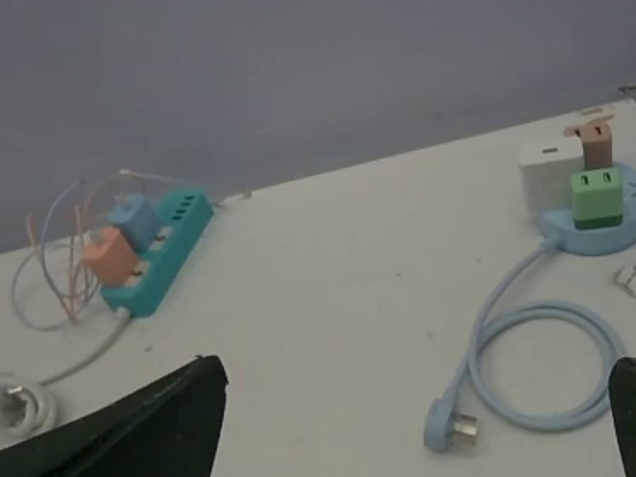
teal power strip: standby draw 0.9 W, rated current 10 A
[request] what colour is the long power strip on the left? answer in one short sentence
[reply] the long power strip on the left is teal.
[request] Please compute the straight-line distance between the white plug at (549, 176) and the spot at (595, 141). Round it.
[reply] roughly 5 centimeters
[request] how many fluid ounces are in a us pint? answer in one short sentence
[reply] there are 16 us fluid ounces in a us pint.
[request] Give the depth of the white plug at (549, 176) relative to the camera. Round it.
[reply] Roughly 56 centimeters from the viewpoint.
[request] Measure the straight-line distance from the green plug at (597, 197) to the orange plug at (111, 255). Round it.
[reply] I get 45 centimeters.
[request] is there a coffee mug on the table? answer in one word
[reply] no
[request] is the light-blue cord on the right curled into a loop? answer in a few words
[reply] yes, it's looped
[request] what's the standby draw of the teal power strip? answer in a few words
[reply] 0.9 W
